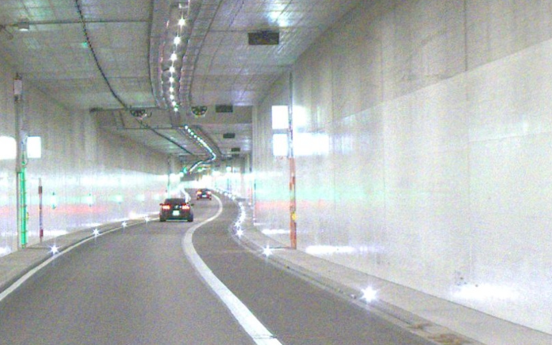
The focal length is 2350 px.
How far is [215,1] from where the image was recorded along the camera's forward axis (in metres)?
43.4

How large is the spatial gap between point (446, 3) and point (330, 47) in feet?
72.4

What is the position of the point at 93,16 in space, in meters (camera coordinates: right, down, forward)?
(-3.63, -3.09, 46.73)

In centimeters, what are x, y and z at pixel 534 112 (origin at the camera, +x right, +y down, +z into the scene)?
(289, -67, 2654)

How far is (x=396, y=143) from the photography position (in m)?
41.7

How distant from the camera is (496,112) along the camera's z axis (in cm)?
2926

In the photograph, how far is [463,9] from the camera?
32.5m

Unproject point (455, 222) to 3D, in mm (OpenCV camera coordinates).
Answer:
(2563, 716, 33766)

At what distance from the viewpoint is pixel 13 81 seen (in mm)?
55164

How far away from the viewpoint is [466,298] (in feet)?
104

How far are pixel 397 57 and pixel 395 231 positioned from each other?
3149mm

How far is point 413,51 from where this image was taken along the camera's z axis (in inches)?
1526

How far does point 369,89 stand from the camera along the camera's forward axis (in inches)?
1812

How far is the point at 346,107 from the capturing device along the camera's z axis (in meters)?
52.0
